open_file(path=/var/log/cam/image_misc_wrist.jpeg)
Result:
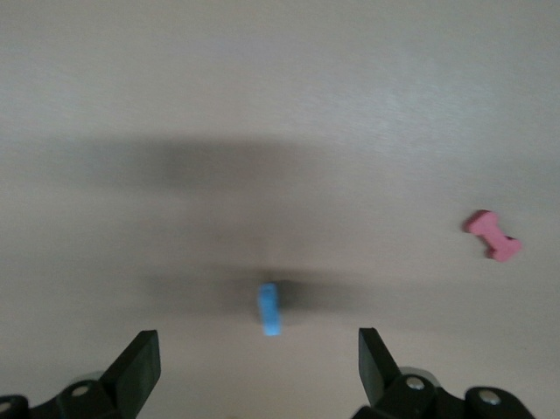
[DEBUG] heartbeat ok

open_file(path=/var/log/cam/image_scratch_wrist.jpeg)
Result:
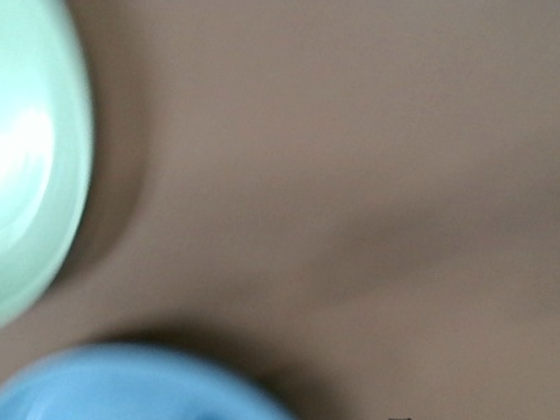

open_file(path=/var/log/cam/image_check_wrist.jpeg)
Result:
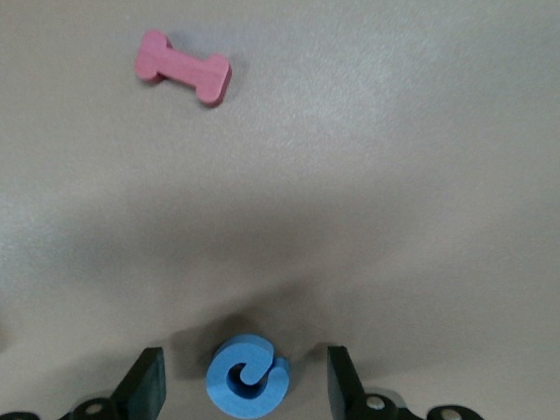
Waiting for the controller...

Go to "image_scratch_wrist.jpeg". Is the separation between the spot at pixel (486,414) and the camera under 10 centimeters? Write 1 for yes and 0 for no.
0
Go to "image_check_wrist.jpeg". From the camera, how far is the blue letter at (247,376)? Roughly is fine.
approx. 15 centimeters
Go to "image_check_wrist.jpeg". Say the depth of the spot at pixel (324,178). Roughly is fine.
approx. 15 centimeters
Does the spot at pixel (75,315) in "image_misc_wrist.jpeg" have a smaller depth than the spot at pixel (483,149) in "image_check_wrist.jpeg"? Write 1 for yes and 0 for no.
0
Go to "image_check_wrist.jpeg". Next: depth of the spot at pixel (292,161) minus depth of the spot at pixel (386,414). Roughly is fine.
approx. 4 centimeters
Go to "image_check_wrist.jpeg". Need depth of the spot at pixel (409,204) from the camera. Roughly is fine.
approx. 15 centimeters
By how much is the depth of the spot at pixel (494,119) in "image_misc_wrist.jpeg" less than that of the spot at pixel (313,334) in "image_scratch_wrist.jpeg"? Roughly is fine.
4 centimeters
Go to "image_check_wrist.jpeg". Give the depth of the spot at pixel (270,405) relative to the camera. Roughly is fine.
approx. 15 centimeters
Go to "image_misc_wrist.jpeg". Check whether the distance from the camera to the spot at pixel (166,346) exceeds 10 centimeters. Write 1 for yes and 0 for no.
1
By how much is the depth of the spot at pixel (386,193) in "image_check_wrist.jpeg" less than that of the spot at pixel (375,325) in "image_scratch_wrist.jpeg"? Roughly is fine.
8 centimeters
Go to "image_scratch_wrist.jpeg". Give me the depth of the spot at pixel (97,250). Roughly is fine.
approx. 24 centimeters
